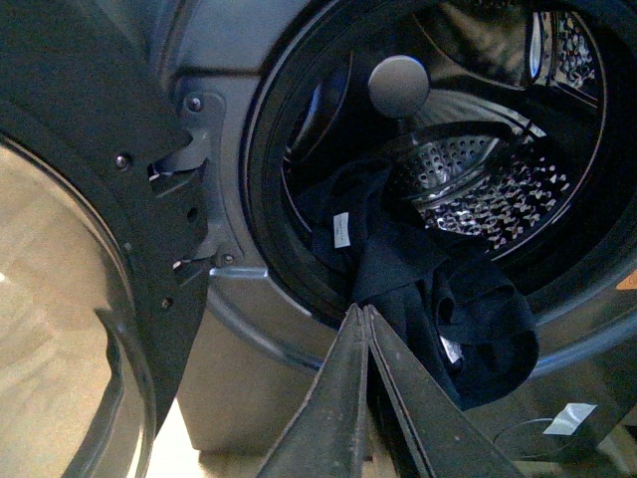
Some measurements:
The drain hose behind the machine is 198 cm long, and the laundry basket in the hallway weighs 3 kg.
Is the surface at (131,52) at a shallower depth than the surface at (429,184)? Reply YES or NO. YES
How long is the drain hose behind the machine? The drain hose is 198 cm long.
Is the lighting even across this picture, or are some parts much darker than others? It's uneven, with deep shadows in some parts and a bright, warm glow at the lower left.
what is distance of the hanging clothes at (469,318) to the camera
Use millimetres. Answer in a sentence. From where the picture was taken, the hanging clothes at (469,318) is about 428mm away.
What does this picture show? It shows a dark garment hanging out of the open drum of a front-loading laundry machine, with a pointed gripper in front of it.
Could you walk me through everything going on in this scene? A front-loading washer or dryer stands open, with its round door swung out to the left and a perforated metal drum visible inside. A dark piece of fabric with white tags drapes out over the rim of the opening. A dark, pointed gripper reaches in from the bottom of the view, and a small white tag on a thin loop is at the lower right.
